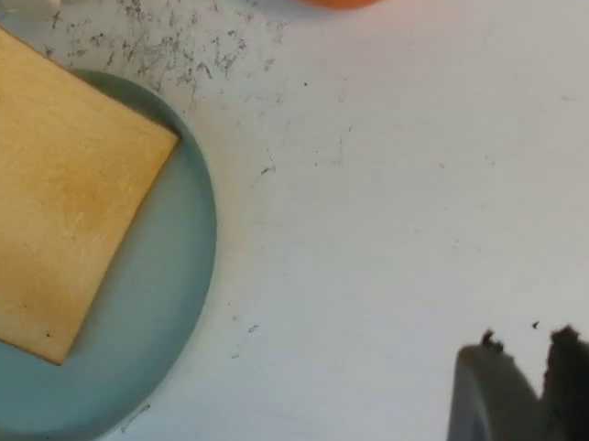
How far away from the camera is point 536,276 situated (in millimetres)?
317

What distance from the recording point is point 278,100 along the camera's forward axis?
373mm

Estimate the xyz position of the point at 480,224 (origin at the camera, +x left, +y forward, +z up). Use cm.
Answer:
(-7.0, 32.9, -0.1)

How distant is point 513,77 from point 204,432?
0.618ft

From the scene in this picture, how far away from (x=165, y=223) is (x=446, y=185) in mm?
121

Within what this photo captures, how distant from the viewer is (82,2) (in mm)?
427

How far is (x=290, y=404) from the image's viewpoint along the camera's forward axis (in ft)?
1.077

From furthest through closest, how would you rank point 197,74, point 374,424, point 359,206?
point 197,74 → point 359,206 → point 374,424

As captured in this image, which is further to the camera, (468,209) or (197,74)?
(197,74)

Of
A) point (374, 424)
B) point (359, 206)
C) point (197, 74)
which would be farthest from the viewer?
point (197, 74)

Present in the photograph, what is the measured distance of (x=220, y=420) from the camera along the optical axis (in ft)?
1.098

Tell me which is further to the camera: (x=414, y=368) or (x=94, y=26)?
(x=94, y=26)

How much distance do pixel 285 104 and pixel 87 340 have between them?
13.7 cm

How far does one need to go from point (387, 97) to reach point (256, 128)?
5.9 centimetres

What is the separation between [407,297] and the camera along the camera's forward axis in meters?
0.329

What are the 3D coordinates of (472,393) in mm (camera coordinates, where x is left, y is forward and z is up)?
(-20, 100, -20)

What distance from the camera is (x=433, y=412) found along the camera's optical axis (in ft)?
1.025

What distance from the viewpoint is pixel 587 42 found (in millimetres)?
339

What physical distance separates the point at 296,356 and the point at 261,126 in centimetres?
10.4

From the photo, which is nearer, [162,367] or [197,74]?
[162,367]

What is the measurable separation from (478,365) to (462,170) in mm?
240

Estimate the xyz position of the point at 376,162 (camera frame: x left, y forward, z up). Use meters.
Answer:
(-0.033, 0.350, 0.024)

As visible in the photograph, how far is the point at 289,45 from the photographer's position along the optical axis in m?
0.380
